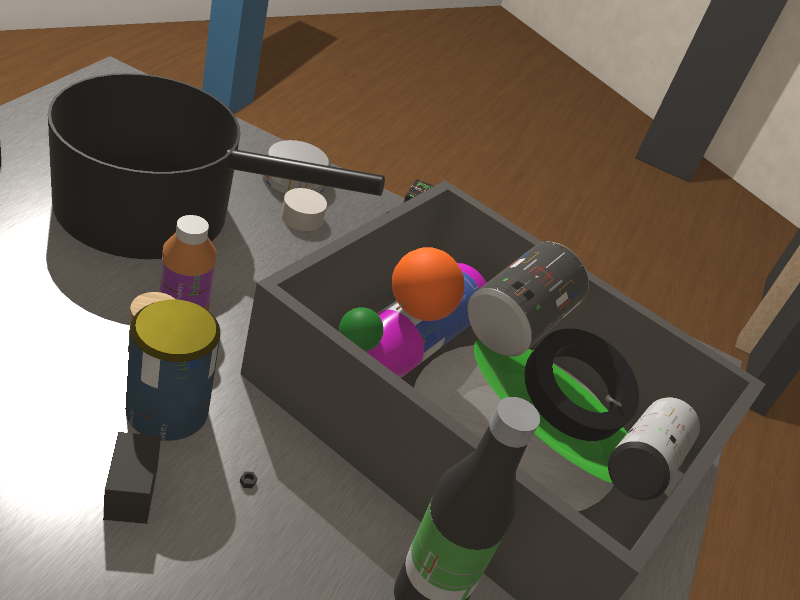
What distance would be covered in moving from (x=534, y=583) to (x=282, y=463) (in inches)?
9.62

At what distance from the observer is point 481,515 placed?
24.39 inches

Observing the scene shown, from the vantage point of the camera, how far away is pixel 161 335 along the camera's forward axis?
729 millimetres

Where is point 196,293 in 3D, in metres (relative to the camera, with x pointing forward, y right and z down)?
(0.880, -0.203, -0.006)

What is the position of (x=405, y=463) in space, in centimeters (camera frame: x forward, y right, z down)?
(76.7, 0.5, 14.2)

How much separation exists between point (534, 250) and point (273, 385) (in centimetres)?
28.8

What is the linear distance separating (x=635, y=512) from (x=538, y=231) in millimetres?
1925

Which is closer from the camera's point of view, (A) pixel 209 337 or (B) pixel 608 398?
(A) pixel 209 337

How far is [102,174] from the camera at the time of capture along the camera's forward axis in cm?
88.4

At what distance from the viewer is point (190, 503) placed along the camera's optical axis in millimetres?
745

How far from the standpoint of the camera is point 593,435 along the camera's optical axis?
32.45 inches

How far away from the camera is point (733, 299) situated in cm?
270.1

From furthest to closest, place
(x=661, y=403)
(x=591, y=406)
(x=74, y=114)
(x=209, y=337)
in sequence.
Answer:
(x=74, y=114)
(x=591, y=406)
(x=661, y=403)
(x=209, y=337)

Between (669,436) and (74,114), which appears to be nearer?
(669,436)

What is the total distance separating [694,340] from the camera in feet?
2.907

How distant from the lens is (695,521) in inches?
34.15

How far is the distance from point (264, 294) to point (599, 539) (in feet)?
1.157
